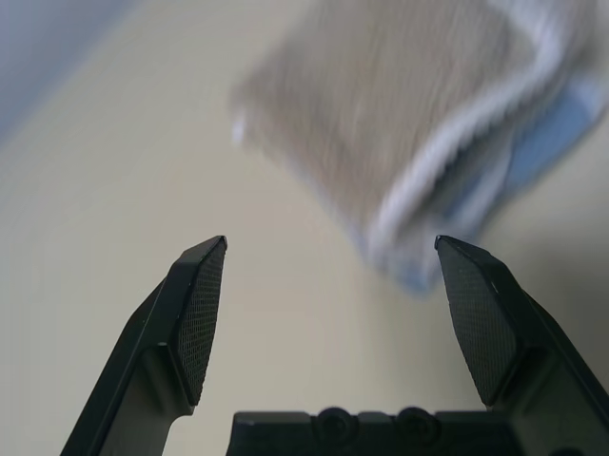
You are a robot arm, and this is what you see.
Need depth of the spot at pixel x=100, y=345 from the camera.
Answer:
About 31.1 centimetres from the camera.
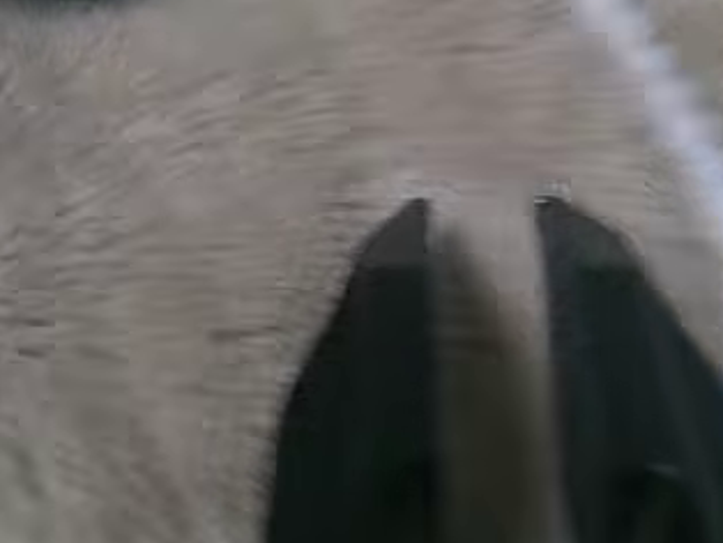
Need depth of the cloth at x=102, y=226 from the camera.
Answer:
About 14.9 centimetres from the camera.
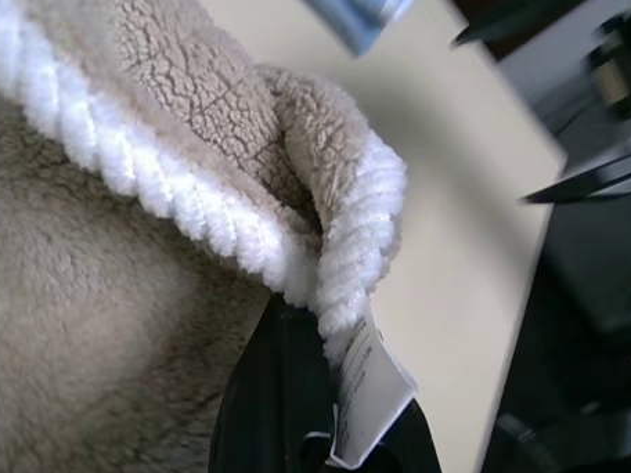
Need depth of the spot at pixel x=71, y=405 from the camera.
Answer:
About 10.8 centimetres from the camera.
